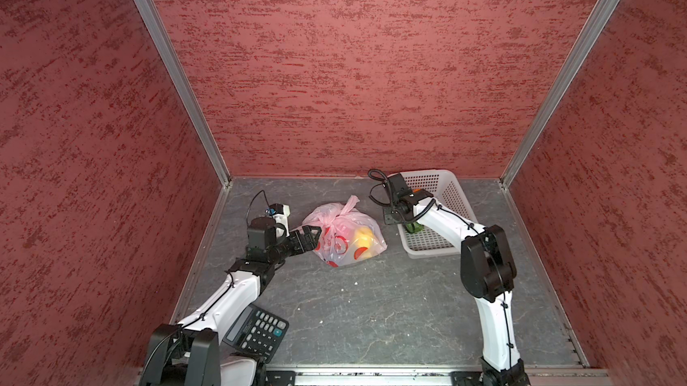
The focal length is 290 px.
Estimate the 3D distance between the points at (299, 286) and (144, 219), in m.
0.471
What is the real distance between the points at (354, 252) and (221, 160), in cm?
68.6
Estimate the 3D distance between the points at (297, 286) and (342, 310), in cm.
16.3
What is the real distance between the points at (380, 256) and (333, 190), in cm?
35.5
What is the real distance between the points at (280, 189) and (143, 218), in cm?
50.1
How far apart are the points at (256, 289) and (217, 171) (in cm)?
77.1
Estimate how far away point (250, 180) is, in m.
1.235
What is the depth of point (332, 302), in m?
0.902
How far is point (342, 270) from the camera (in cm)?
97.1
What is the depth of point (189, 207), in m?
1.015
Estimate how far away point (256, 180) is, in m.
1.238
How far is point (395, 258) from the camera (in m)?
0.998
